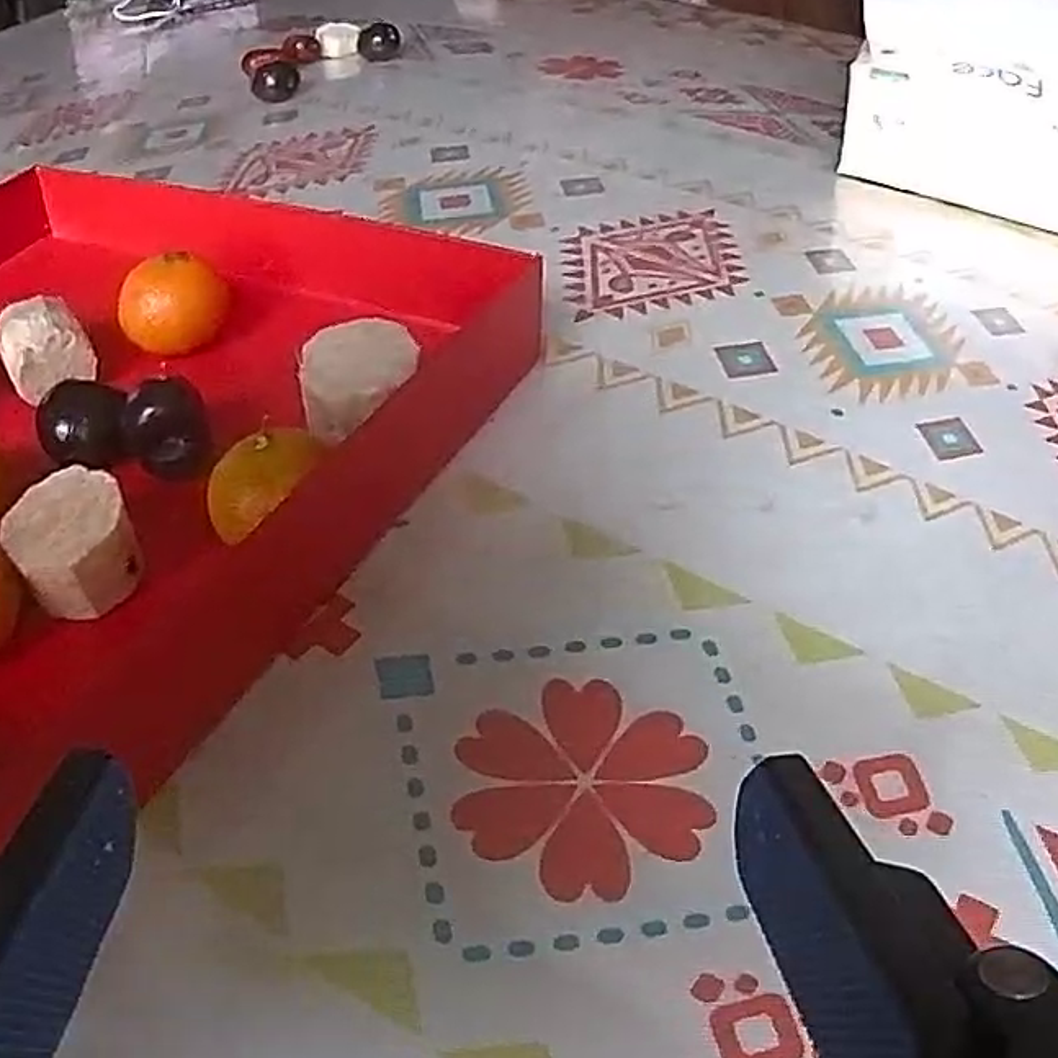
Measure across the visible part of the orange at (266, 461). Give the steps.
Real size ~ 2.9 cm
Edge pixels: (209, 519), (300, 429)
Size in the image = sqrt((300 - 209)**2 + (519 - 429)**2) = 128 px
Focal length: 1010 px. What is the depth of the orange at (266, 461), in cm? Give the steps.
Distance from the camera = focal length * real size / size in the image = 1010 * 2.9 / 128 = 22.9 cm
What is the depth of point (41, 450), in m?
0.27
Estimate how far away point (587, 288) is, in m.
0.34
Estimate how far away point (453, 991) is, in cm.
16.1
